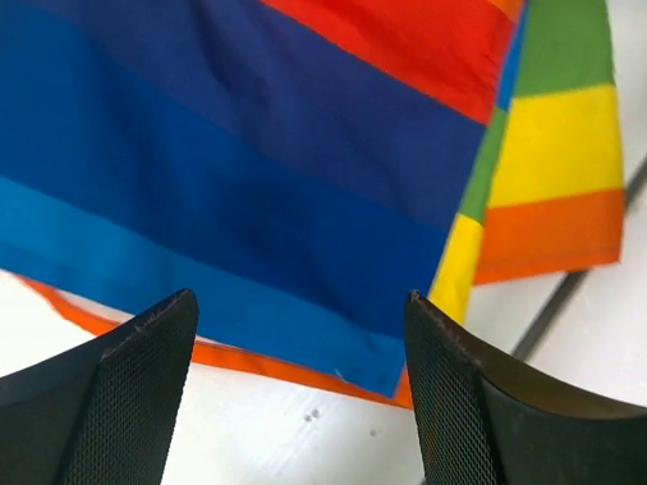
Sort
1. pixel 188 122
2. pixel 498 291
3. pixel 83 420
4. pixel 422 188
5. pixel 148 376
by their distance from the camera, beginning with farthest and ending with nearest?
pixel 498 291 → pixel 422 188 → pixel 188 122 → pixel 148 376 → pixel 83 420

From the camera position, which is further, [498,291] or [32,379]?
[498,291]

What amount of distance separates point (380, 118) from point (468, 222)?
8.0 centimetres

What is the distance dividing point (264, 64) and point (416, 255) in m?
0.132

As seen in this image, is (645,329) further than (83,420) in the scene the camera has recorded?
Yes

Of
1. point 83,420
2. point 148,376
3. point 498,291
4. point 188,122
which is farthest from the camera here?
point 498,291

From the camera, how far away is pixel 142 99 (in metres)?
0.242

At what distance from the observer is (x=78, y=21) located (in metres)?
0.227

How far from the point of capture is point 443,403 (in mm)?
102

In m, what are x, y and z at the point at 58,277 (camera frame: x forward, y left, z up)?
(0.226, 0.121, -0.016)

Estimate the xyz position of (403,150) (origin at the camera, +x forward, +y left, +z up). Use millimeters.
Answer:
(282, -45, 52)

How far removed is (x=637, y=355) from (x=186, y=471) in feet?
1.004

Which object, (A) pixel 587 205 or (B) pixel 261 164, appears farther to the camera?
(A) pixel 587 205

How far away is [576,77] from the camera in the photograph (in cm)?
33.3

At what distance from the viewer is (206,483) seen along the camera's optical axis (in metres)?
0.274

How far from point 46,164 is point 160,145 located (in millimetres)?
51

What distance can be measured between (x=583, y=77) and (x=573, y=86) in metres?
0.010

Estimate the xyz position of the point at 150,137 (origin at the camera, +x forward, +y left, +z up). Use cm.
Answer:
(24.3, 8.4, 5.1)

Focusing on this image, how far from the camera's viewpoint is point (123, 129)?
23.7 cm

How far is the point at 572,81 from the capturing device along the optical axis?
1.093 ft

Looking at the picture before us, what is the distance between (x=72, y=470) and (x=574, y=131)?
0.344 metres

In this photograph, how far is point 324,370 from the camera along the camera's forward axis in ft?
0.892

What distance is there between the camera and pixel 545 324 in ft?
1.084
